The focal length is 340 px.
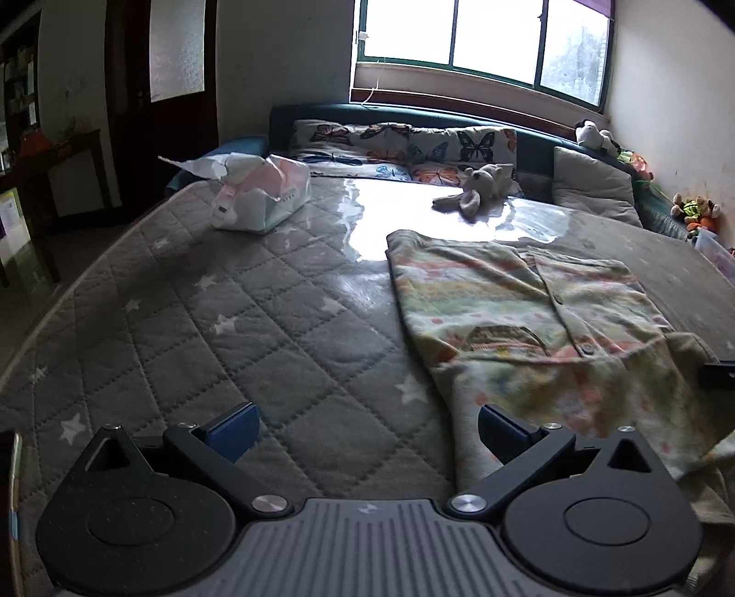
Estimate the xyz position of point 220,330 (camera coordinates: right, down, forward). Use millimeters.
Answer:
(-112, 6, 241)

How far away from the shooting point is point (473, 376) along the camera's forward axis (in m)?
0.197

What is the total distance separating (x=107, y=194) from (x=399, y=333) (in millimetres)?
2623

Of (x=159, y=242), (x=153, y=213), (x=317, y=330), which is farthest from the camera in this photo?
(x=153, y=213)

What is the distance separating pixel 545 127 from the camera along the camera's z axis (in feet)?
5.831

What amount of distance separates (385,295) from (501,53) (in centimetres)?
275.3

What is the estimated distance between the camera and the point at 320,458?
6.70 inches

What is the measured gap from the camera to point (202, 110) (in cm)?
163.3

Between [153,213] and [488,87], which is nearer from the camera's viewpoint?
[153,213]

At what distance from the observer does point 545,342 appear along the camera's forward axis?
25.1 centimetres

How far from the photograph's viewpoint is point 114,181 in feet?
5.746

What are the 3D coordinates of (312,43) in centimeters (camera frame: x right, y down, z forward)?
(-30.4, -149.6, 135.7)

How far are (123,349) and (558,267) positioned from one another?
0.443m

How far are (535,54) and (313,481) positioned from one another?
3.049 meters

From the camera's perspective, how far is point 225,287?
284 mm

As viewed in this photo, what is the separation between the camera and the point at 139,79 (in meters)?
1.504

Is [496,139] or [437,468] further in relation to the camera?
[496,139]

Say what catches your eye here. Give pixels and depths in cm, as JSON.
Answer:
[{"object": "tabletop", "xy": [206, 321], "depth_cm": 24.7}]
